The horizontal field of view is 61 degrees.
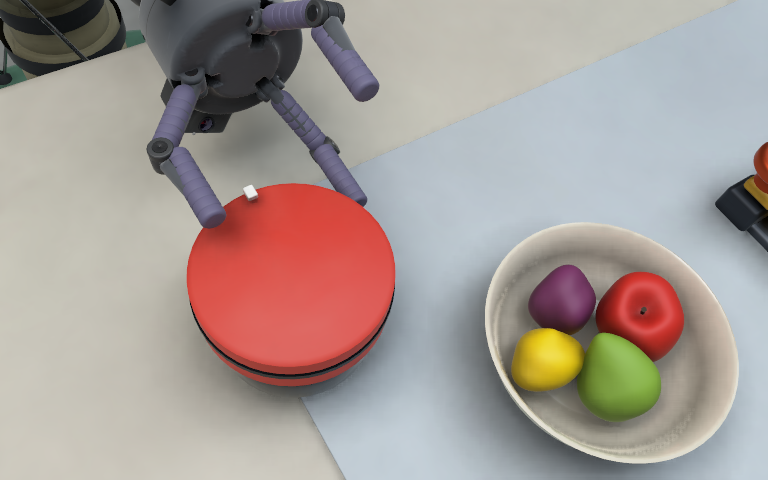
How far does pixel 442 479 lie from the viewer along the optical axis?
1.228 ft

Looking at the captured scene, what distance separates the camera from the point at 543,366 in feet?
1.226

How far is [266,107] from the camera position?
50.6 cm

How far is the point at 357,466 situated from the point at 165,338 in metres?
0.141

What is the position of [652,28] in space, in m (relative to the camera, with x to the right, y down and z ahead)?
(0.242, -0.191, 0.593)

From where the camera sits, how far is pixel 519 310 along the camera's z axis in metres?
0.423

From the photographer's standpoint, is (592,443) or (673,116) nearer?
(592,443)

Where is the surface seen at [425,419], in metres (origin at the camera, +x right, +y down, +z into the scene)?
(0.025, 0.107, 0.391)

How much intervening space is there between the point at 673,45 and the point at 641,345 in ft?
1.055

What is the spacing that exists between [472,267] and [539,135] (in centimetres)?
13.4

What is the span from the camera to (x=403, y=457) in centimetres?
37.9

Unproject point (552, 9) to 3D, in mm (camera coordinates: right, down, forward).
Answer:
(152, -208, 594)

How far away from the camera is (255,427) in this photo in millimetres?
383

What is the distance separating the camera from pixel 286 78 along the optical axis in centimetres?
41.7

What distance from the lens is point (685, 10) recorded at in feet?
2.001

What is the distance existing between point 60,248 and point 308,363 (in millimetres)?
211

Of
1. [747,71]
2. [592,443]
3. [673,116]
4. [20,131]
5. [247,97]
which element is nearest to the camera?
[592,443]

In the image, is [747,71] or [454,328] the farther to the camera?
[747,71]

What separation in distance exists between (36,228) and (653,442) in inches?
16.07

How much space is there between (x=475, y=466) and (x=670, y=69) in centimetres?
38.4

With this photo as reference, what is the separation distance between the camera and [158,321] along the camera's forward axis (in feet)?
1.347

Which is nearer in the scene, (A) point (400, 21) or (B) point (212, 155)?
(B) point (212, 155)

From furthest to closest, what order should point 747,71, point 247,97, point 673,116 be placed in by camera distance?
point 747,71, point 673,116, point 247,97
